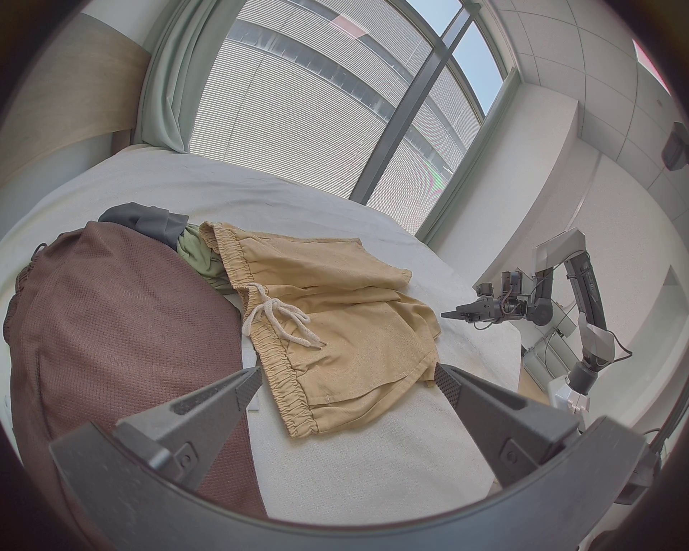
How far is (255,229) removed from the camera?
1.269 feet

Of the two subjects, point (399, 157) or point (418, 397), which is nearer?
point (418, 397)

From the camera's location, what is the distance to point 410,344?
299 mm

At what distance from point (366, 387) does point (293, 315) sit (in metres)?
0.129

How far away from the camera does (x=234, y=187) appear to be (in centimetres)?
52.8

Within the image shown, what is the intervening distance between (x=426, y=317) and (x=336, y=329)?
0.245 meters

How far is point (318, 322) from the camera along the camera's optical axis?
0.254 m

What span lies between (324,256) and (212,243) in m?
0.227

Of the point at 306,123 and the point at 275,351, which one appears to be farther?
the point at 306,123

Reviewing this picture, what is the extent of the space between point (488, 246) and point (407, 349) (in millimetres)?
1960

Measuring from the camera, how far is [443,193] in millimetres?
1759

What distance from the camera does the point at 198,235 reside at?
23.2 centimetres

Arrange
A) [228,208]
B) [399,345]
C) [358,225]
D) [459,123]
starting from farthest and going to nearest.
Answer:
[459,123]
[358,225]
[228,208]
[399,345]

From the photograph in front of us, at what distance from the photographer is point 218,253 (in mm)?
229

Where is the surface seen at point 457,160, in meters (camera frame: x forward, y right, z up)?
(1.579, 1.192, 1.225)

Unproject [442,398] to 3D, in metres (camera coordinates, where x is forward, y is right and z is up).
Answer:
(0.258, 0.167, -0.207)

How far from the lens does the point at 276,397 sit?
0.521ft

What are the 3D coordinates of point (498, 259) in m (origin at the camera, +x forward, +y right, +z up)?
(1.659, 1.670, 0.176)

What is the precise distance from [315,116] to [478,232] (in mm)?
1849

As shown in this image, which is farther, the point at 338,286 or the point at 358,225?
the point at 358,225

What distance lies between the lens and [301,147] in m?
1.070

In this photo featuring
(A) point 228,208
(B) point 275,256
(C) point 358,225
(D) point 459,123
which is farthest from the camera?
(D) point 459,123

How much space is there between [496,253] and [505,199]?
1.883 ft
